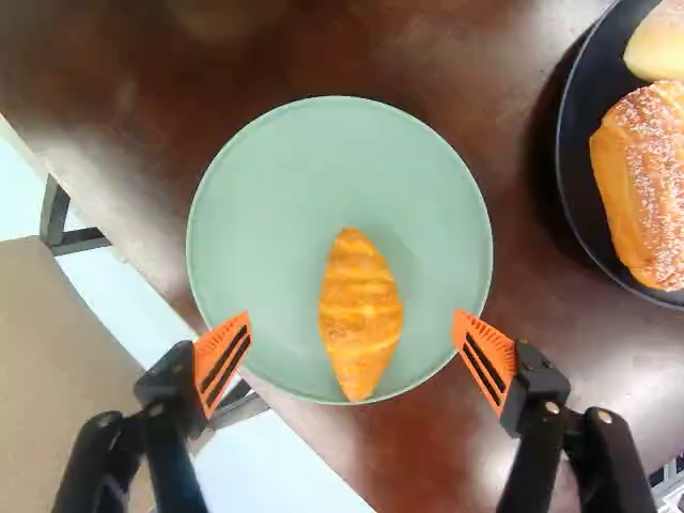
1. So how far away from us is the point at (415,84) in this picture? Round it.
0.20 m
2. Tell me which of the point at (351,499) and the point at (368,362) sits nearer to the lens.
the point at (368,362)
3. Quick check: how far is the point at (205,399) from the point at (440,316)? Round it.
0.18 m
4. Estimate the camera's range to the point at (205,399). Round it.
0.12 m
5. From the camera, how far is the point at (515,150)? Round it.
0.20 m
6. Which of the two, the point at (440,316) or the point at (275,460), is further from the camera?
the point at (275,460)
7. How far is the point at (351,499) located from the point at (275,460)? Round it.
0.39 m
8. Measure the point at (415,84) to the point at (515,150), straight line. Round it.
0.09 m
